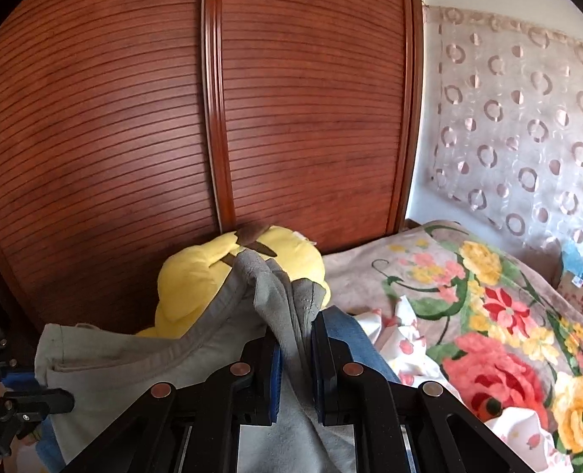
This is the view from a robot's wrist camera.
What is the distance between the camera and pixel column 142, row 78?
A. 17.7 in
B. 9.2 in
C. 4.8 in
A. 17.7 in
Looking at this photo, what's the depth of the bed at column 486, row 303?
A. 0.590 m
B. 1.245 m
A. 0.590 m
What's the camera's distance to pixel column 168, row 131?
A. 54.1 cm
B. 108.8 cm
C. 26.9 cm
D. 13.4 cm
A. 54.1 cm
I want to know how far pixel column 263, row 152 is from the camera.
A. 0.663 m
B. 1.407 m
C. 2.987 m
A. 0.663 m
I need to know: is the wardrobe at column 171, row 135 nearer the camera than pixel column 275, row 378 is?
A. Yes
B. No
B. No
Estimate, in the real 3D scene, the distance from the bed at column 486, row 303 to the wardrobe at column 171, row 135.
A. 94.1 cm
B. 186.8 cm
A. 94.1 cm
